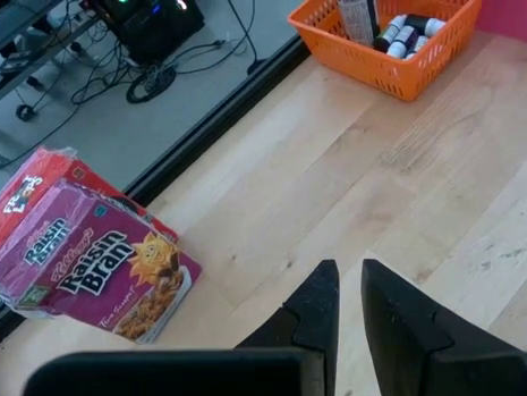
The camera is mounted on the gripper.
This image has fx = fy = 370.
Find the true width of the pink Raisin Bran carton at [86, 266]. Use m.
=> Approximately 0.072m
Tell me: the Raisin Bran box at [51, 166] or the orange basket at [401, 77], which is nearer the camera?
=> The Raisin Bran box
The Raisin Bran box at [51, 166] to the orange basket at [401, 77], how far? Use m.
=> Approximately 0.263m
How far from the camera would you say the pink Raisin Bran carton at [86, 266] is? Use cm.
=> Approximately 22.6cm
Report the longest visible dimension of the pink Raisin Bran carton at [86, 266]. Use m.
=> Approximately 0.121m
